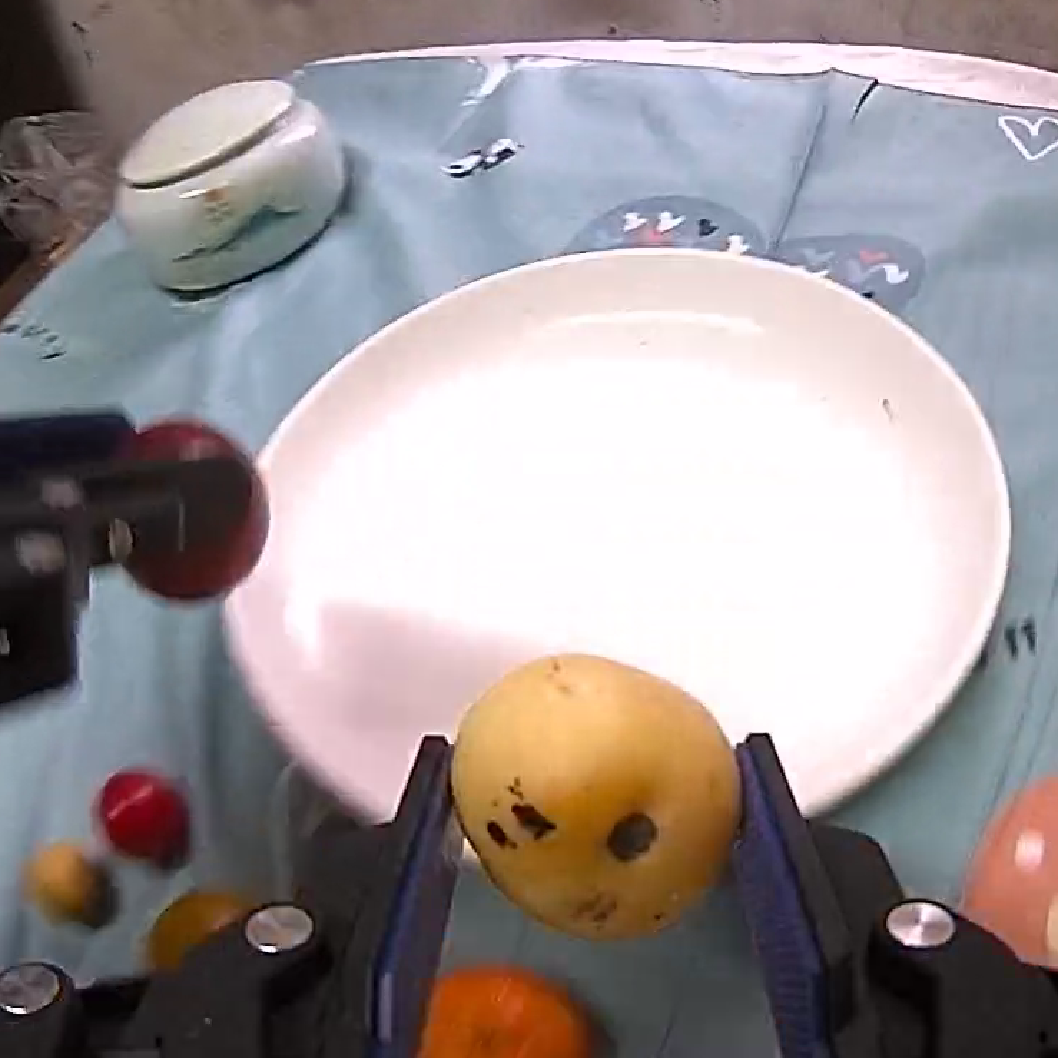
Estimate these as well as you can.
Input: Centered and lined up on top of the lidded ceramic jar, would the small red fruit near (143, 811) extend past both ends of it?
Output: no
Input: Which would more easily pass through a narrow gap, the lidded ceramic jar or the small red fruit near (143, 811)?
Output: the small red fruit
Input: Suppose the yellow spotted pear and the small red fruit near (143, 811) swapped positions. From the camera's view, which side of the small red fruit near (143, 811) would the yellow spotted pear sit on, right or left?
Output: left
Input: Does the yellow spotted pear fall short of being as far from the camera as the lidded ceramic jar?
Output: yes
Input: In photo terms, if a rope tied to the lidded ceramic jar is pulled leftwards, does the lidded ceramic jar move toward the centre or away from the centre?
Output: away from the centre
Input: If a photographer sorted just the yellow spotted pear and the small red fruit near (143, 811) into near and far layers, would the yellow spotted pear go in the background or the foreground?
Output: the foreground
